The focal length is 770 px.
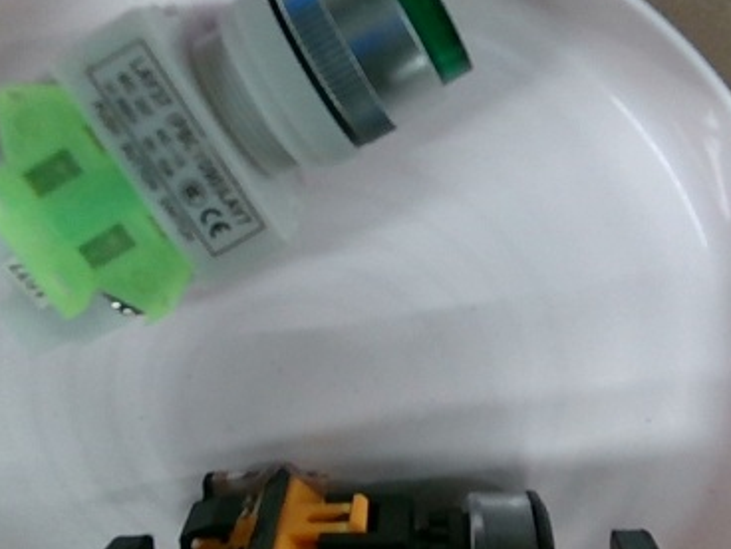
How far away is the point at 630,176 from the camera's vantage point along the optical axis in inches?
5.15

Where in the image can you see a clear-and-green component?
[171,183]

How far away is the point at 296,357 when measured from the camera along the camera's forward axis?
0.148 metres

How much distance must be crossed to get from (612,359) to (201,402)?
0.080 metres

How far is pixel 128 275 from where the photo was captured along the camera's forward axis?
0.362 feet

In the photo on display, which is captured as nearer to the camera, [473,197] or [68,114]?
[68,114]

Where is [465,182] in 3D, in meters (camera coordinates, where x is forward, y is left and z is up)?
(0.134, -0.018, 0.016)

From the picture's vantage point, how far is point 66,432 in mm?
152

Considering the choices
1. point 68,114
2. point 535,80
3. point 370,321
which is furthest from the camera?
point 370,321

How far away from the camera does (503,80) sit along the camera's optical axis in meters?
0.126

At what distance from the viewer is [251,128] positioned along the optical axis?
0.348ft

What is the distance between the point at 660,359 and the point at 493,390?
33 mm

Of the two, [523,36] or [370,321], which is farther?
[370,321]

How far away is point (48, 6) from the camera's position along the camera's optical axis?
0.119m

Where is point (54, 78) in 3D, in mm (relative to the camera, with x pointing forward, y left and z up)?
(104, 41, 26)

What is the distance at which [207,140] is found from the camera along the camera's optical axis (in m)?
0.104

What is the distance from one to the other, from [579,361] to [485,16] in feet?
0.220

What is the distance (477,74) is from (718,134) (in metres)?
0.040
